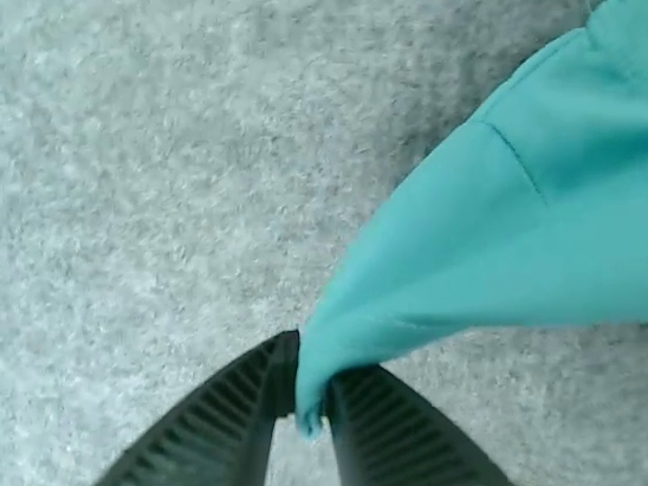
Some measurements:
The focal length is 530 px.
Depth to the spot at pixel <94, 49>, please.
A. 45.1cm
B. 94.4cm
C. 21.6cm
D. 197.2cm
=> C. 21.6cm
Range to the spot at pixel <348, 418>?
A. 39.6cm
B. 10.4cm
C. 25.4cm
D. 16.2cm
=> B. 10.4cm
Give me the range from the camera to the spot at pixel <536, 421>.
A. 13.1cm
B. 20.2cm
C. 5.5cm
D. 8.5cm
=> B. 20.2cm
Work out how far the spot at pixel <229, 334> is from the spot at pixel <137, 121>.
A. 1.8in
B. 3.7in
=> B. 3.7in
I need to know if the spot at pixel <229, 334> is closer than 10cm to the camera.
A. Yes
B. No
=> B. No
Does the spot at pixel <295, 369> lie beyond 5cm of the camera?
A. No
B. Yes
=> B. Yes
